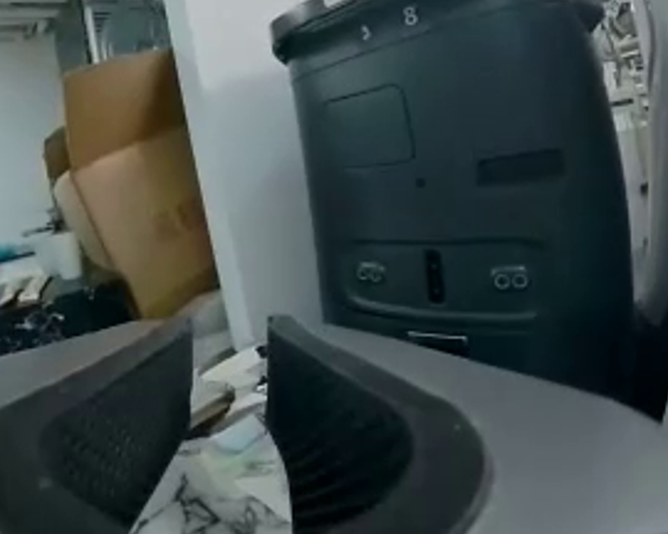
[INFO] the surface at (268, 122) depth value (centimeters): 86.1
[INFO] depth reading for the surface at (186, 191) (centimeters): 94.9
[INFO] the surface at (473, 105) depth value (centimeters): 51.2
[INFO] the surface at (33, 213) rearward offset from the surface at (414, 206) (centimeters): 181.8
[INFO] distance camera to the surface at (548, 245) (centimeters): 54.4
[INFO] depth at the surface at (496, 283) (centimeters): 59.7
